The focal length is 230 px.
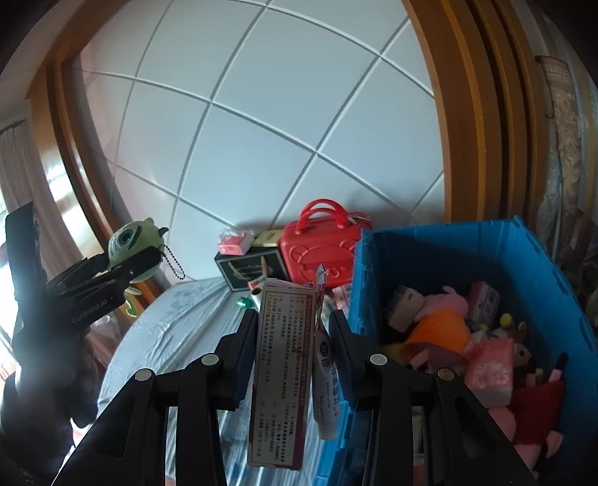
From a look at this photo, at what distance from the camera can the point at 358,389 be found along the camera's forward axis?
0.212 feet

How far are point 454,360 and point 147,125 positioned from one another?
1.203m

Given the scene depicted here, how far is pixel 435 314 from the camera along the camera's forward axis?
1.142ft

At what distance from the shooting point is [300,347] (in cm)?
9.8

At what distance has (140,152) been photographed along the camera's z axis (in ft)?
2.526

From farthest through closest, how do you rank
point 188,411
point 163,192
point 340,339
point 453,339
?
point 163,192 > point 453,339 > point 340,339 > point 188,411

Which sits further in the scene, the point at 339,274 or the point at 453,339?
the point at 339,274

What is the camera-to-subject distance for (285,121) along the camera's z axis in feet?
2.217

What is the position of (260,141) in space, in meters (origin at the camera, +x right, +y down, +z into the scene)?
(-0.119, -0.395, 0.726)

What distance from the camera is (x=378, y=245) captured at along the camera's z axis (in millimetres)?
497

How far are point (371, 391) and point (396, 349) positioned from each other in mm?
411

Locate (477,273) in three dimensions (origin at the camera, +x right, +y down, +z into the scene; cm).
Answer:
(45.9, 4.4, 44.2)

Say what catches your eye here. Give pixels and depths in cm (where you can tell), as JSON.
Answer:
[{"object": "beige window curtain", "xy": [22, 180]}, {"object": "blue plastic crate", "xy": [441, 254], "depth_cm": 45.6}]

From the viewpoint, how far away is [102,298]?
11.8 centimetres

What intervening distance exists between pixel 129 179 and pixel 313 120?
874 millimetres

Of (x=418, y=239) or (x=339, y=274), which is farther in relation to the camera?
(x=339, y=274)

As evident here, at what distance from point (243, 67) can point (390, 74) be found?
48.5 centimetres

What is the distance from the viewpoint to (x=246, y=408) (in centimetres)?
50.7
